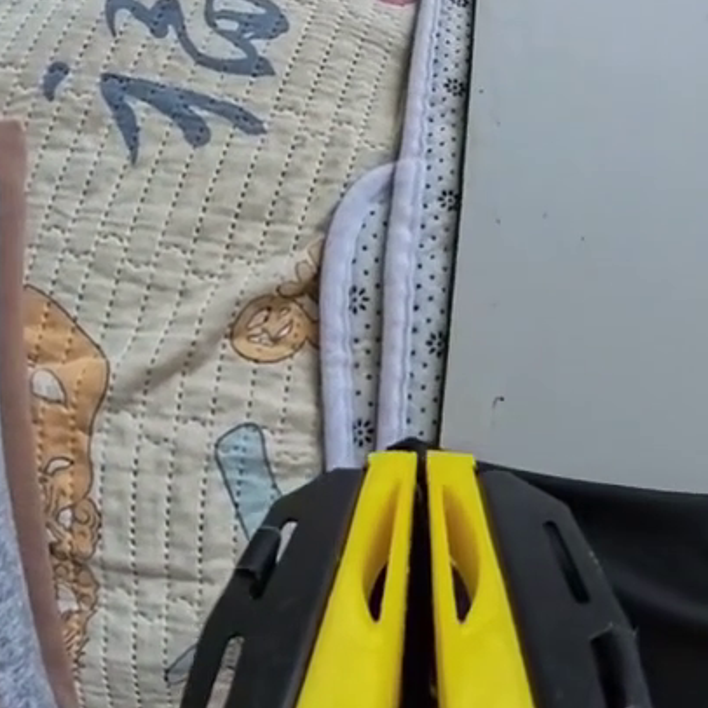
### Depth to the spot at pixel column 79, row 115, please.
27.2 cm

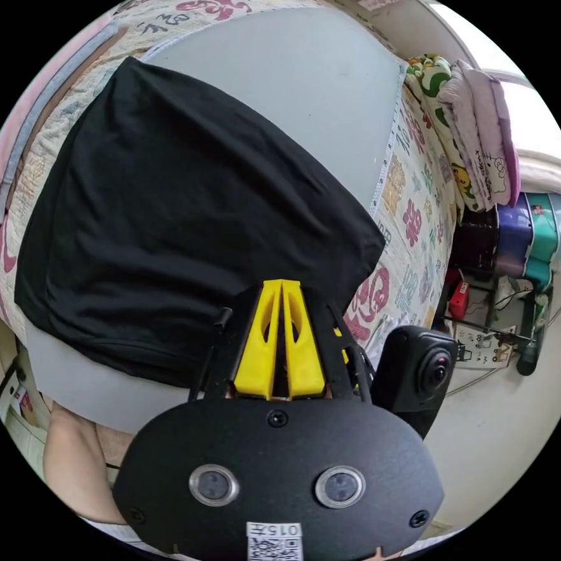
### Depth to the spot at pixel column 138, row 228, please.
19.4 cm

